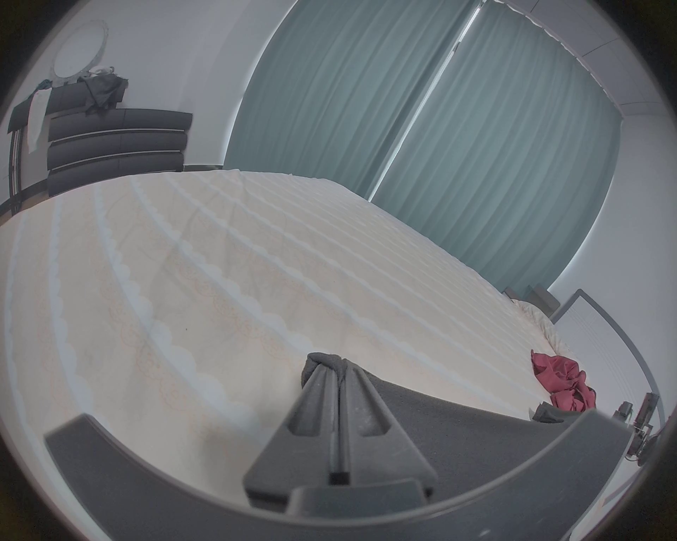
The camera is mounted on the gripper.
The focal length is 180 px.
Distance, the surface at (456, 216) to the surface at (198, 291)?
Roughly 149.1 centimetres.
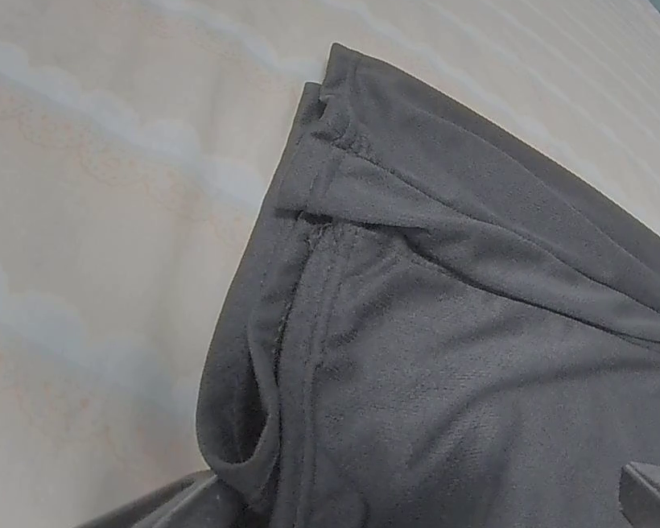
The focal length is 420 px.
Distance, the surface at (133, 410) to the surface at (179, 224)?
Roughly 6.2 centimetres.
